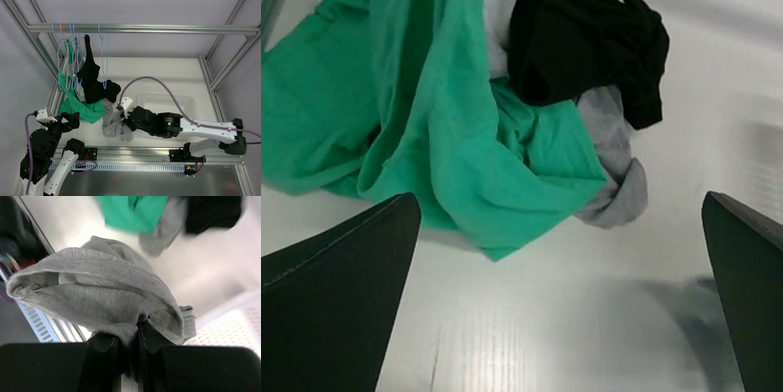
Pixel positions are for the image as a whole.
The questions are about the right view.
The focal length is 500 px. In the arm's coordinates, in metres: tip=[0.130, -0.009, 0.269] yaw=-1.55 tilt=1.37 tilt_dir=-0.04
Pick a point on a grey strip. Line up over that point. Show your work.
Grey strip: pixel (618, 183)
Going straight down, the gripper lands at: (455, 322)
Error right in the image: about 0.132 m
Error up in the image: about 0.124 m
Image right, in the arm's axes = (cos(yaw), sin(yaw)) = (cos(-1.55), sin(-1.55)) = (0.021, -1.000)
Image up, in the arm's axes = (-sin(yaw), cos(yaw)) = (1.000, 0.021)
Move = error right * image right + error up * image up = 0.132 * (0.021, -1.000) + 0.124 * (1.000, 0.021) = (0.127, -0.129) m
Goal = tip + move = (0.130, -0.009) + (0.127, -0.129) = (0.257, -0.138) m
Distance to move = sqrt(0.127^2 + (-0.129)^2) = 0.181 m
Lined up before moving (within 0.02 m)? 0.181 >= 0.02, so no
